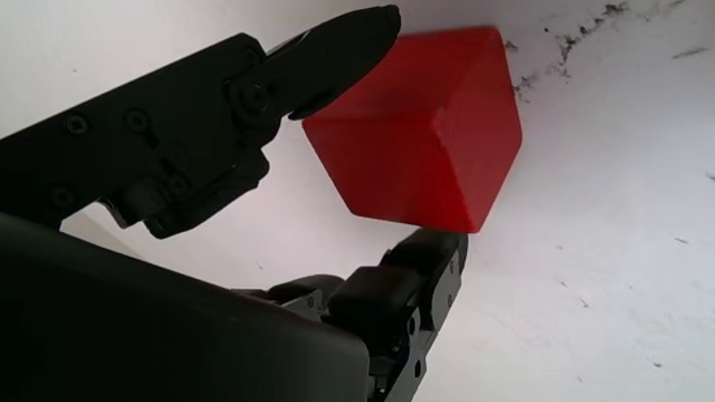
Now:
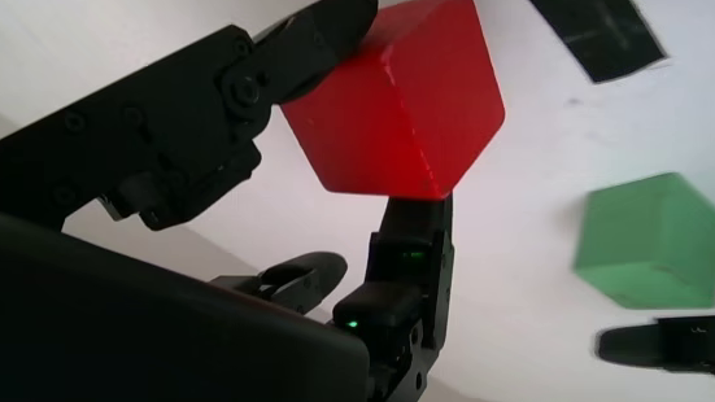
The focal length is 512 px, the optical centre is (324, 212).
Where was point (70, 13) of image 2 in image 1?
[303, 255]
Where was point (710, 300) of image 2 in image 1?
out of view
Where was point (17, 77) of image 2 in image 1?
[235, 281]
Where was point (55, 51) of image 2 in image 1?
[278, 274]
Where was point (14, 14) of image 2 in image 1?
[251, 247]
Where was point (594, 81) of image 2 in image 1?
out of view
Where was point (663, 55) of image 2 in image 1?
out of view
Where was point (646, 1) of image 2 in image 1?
out of view
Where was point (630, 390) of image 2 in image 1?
out of view
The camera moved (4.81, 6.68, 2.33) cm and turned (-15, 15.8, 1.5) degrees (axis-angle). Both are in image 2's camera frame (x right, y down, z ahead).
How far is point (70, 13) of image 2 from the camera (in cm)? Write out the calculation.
Same point in image 1: (303, 255)
Lens distortion: small
With the camera's turn undone = (303, 255) rotated by (15, -15.8, -1.5) degrees = (154, 120)
Shift in y = 120 - 13 = 107 px
Pixels from centre = 120 - 212 = -92 px
Depth = (focal length * move down - pixels from centre * move ahead) / shift = (512 * 6.68 - (-92) * 2.33) / 107 = (3420.16 - (-214.36)) / 107 = 3634.52 / 107 = 34.0 cm
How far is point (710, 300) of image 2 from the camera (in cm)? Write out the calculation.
Same point in image 1: out of view, so can't triangulate
Estimated depth ~ 23.7 cm
